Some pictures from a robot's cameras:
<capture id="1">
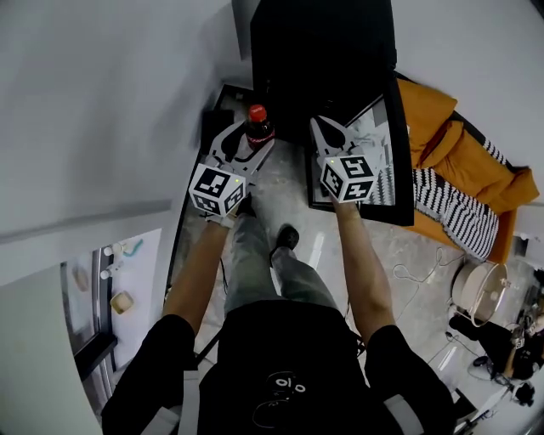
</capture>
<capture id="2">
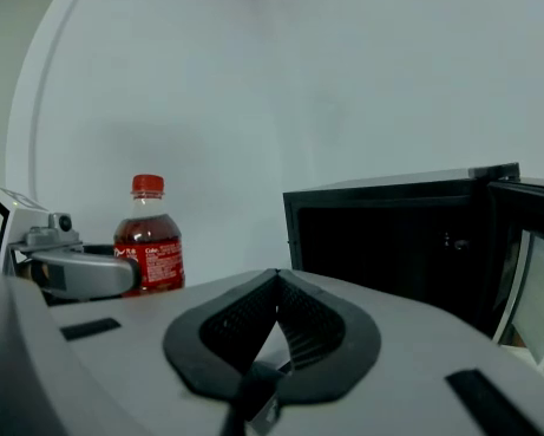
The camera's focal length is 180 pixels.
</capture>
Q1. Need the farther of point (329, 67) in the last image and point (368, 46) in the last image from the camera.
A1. Point (329, 67) in the last image.

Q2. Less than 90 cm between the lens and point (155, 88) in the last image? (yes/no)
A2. Yes.

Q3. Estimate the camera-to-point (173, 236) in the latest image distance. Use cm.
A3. 14.9 cm.

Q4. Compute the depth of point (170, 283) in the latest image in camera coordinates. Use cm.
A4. 14.1 cm.

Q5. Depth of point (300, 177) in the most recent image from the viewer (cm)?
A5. 74.5 cm.

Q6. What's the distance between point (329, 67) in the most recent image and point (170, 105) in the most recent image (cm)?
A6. 61.4 cm.

